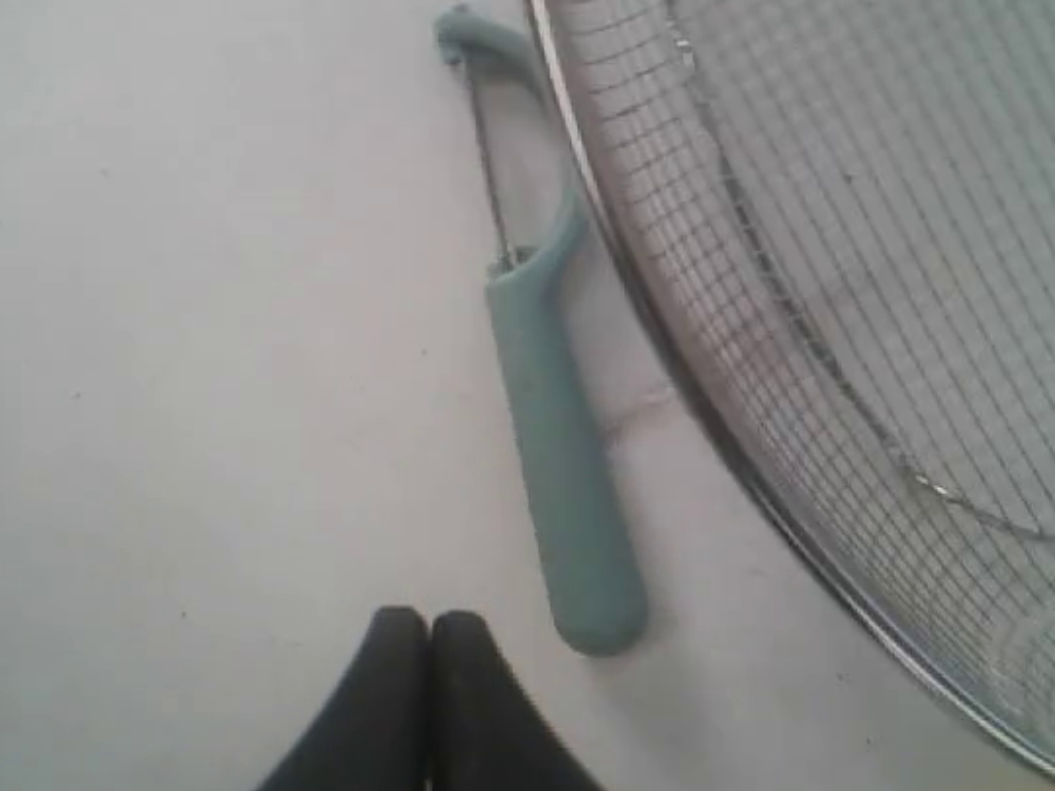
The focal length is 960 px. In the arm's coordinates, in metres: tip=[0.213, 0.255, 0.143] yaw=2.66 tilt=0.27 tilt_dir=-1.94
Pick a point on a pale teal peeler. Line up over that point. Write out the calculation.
Pale teal peeler: pixel (596, 588)
Going straight down, the gripper lands at: (438, 510)
Offset right in the image ≈ 0.039 m
Offset up in the image ≈ -0.015 m
Image right, in the arm's axes = (cos(yaw), sin(yaw)) = (cos(2.66), sin(2.66)) = (-0.886, 0.463)
Image up, in the arm's axes = (-sin(yaw), cos(yaw)) = (-0.463, -0.886)
Move = offset right × image right + offset up × image up = 0.039 × (-0.886, 0.463) + (-0.015) × (-0.463, -0.886) = (-0.028, 0.031) m
New position = tip + move = (0.213, 0.255) + (-0.028, 0.031) = (0.185, 0.286) m
Distance to move = √((-0.028)² + 0.031²) = 0.042 m
Lined up already (within 0.02 m)? 0.042 ≥ 0.02, so no
